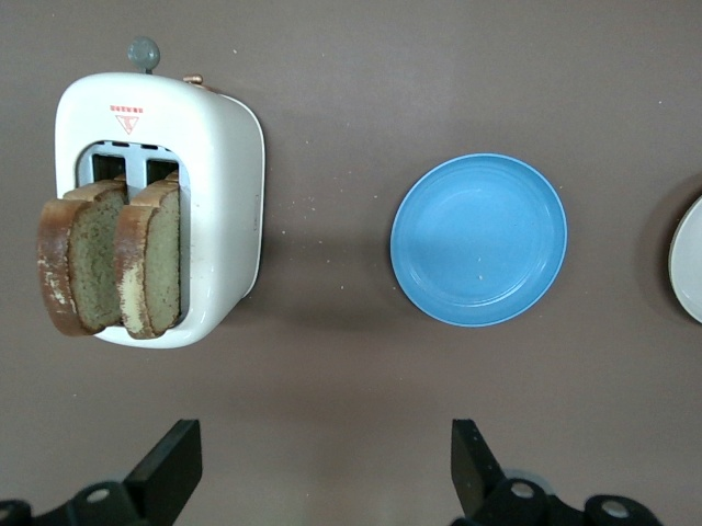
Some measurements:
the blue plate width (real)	20cm.
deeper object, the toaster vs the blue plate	The blue plate.
